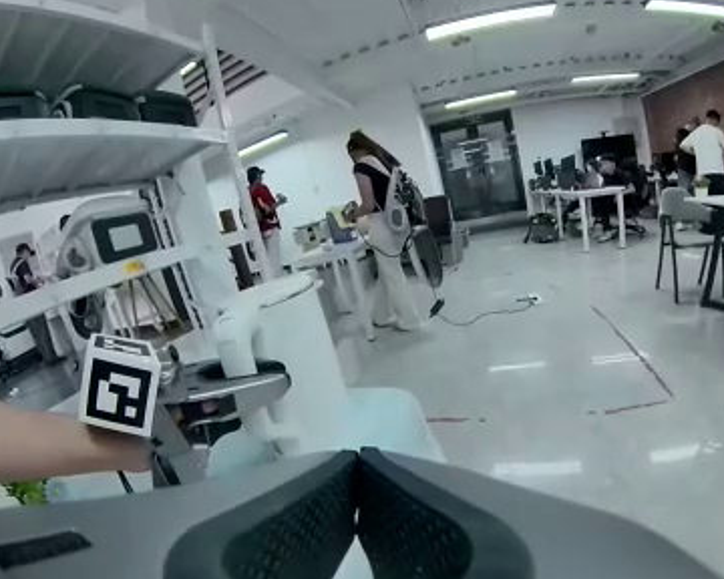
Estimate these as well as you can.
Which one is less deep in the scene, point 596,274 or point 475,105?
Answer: point 596,274
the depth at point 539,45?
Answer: 3.34 meters
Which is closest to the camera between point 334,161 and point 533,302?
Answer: point 533,302
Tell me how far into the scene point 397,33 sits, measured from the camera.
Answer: 2.90 meters
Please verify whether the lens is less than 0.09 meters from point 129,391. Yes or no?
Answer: no
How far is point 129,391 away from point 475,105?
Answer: 6.11 meters
